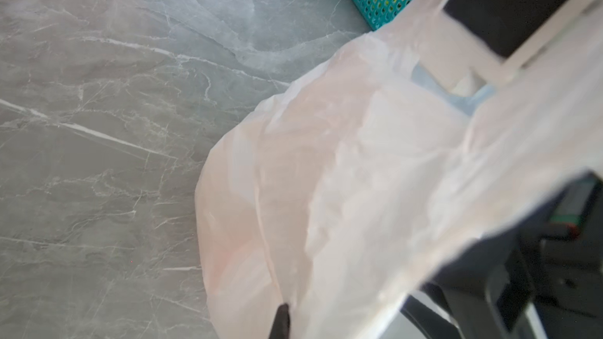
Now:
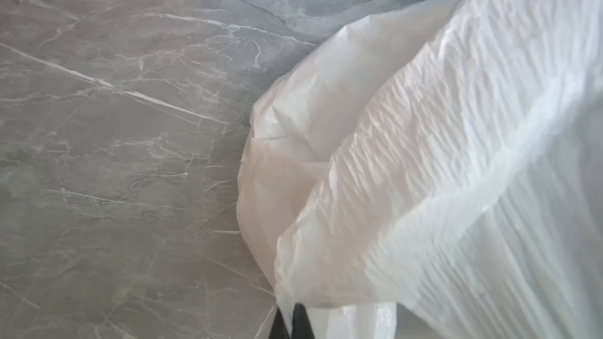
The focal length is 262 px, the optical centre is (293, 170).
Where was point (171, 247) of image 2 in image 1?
[119, 289]
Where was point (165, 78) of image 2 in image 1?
[108, 109]
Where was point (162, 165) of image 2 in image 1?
[107, 203]
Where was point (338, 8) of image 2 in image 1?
[285, 44]
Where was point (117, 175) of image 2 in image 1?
[56, 216]
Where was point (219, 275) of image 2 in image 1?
[171, 312]
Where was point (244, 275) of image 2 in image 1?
[196, 310]
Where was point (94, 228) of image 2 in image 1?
[30, 275]
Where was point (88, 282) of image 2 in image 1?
[25, 334]
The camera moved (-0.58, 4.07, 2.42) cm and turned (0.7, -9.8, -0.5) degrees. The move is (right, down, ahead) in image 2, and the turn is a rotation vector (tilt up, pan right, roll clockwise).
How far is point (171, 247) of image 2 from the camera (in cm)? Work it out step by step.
Match in image 1: (119, 289)
Lens distortion: small, but non-square pixels can throw off triangulation
Depth by eye ≈ 25.8 cm
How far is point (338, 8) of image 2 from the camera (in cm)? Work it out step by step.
Match in image 1: (285, 44)
Lens distortion: small, but non-square pixels can throw off triangulation
Depth by eye ≈ 36.4 cm
